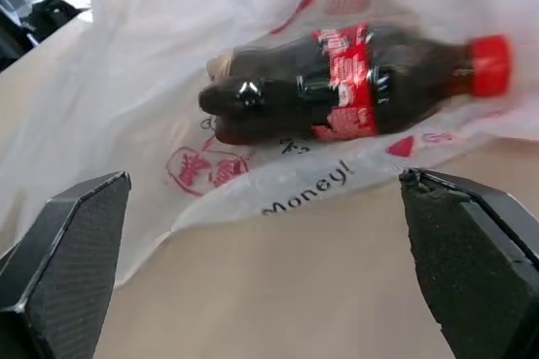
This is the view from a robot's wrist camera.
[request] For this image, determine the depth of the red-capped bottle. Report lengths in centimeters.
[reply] 16.8
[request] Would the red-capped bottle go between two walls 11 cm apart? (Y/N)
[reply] Y
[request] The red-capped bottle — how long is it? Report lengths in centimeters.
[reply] 14.1
